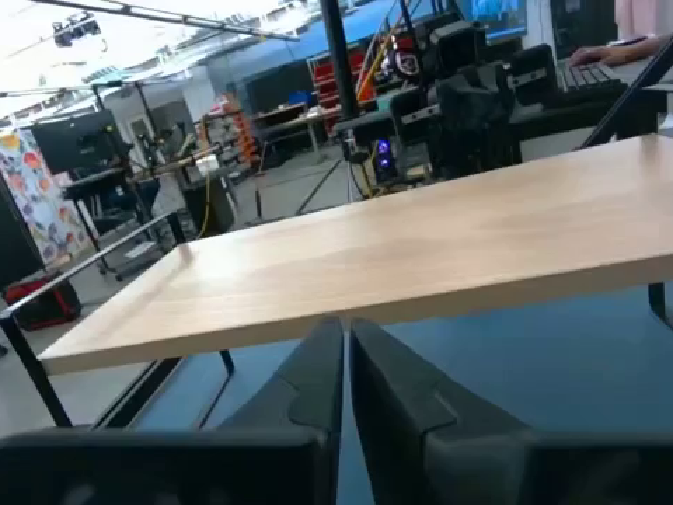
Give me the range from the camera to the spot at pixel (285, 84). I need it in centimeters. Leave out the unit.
357.8
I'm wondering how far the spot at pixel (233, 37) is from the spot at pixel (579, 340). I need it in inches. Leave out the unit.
156.1
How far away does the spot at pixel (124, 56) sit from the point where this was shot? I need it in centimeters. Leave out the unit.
370.7
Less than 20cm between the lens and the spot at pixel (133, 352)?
No.
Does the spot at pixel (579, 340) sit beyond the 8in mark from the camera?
Yes.
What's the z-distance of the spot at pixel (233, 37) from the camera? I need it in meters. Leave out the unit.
3.681
